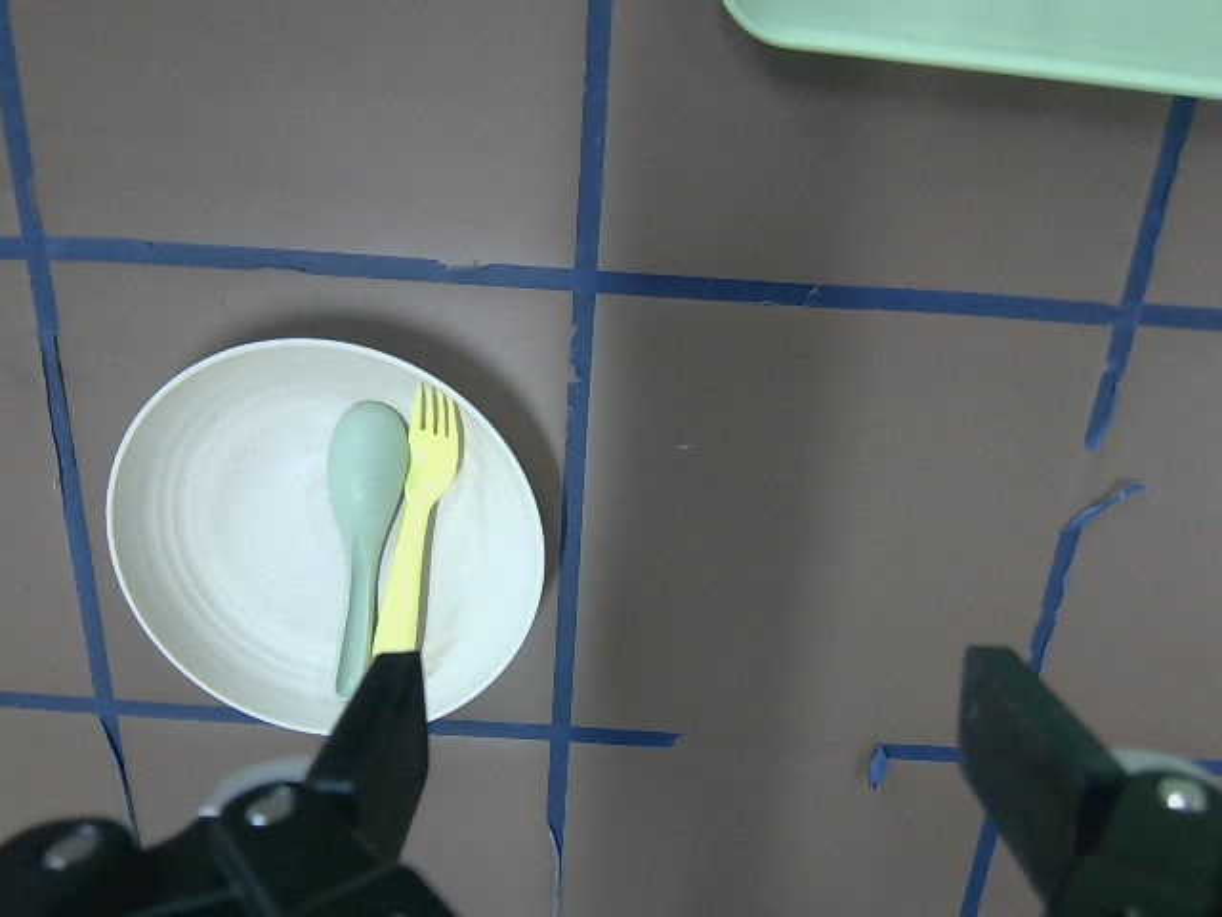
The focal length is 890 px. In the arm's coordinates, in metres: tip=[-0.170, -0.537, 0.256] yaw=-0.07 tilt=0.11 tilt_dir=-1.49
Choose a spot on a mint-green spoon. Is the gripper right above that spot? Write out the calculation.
Mint-green spoon: pixel (367, 457)
Where the gripper would land: (654, 364)
Gap right in the image ≈ -0.129 m
Gap up in the image ≈ -0.036 m
Image right, in the arm's axes = (cos(yaw), sin(yaw)) = (cos(-0.07), sin(-0.07)) = (0.998, -0.070)
Image up, in the arm's axes = (-sin(yaw), cos(yaw)) = (0.070, 0.998)
Move = gap right * image right + gap up * image up = -0.129 * (0.998, -0.070) + (-0.036) * (0.070, 0.998) = (-0.131, -0.027) m
New position = tip + move = (-0.170, -0.537) + (-0.131, -0.027) = (-0.301, -0.564) m
Length of the move = sqrt((-0.131)^2 + (-0.027)^2) = 0.134 m
Lined up (within 0.02 m)? 0.134 >= 0.02, so no
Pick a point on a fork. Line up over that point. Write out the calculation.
Fork: pixel (434, 430)
Where the gripper would land: (654, 364)
Gap right in the image ≈ -0.100 m
Gap up in the image ≈ -0.027 m
Image right, in the arm's axes = (cos(yaw), sin(yaw)) = (cos(-0.07), sin(-0.07)) = (0.998, -0.070)
Image up, in the arm's axes = (-sin(yaw), cos(yaw)) = (0.070, 0.998)
Move = gap right * image right + gap up * image up = -0.100 * (0.998, -0.070) + (-0.027) * (0.070, 0.998) = (-0.102, -0.020) m
New position = tip + move = (-0.170, -0.537) + (-0.102, -0.020) = (-0.272, -0.557) m
Length of the move = sqrt((-0.102)^2 + (-0.020)^2) = 0.104 m
Already lined up (within 0.02 m)? 0.104 >= 0.02, so no
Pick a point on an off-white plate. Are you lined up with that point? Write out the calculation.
Off-white plate: pixel (226, 558)
Where the gripper would land: (654, 364)
Gap right in the image ≈ -0.207 m
Gap up in the image ≈ -0.091 m
Image right, in the arm's axes = (cos(yaw), sin(yaw)) = (cos(-0.07), sin(-0.07)) = (0.998, -0.070)
Image up, in the arm's axes = (-sin(yaw), cos(yaw)) = (0.070, 0.998)
Move = gap right * image right + gap up * image up = -0.207 * (0.998, -0.070) + (-0.091) * (0.070, 0.998) = (-0.213, -0.076) m
New position = tip + move = (-0.170, -0.537) + (-0.213, -0.076) = (-0.383, -0.613) m
Length of the move = sqrt((-0.213)^2 + (-0.076)^2) = 0.226 m
Lined up (within 0.02 m)? 0.226 >= 0.02, so no
